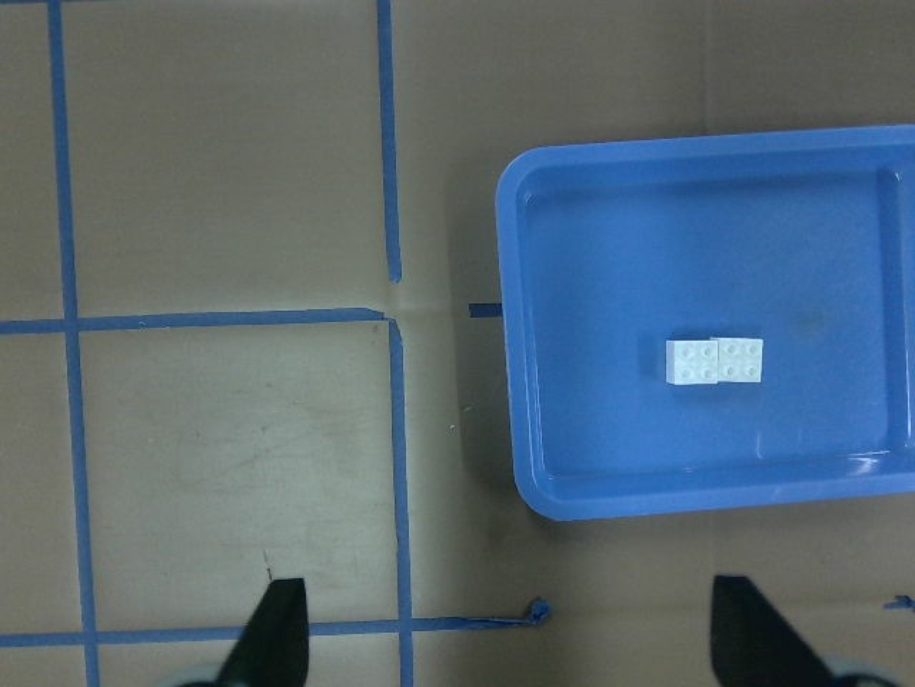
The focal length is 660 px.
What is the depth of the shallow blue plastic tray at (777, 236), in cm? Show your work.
Physical size ≈ 26.5 cm
Edges: (703, 138), (727, 505)
Size in pixels = √((727 - 703)² + (505 - 138)²) = 368 px
Distance = focal length × physical size / size in pixels = 660 × 26.5 / 368 = 47.5 cm
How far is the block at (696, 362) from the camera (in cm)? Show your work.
Physical size ≈ 3.6 cm
Edges: (666, 362), (716, 362)
Size in pixels = 716 - 666 = 50 px
Distance = focal length × physical size / size in pixels = 660 × 3.6 / 50 = 47.5 cm
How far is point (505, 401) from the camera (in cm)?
50.6
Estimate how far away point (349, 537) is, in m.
0.509
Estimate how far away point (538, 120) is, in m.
0.497
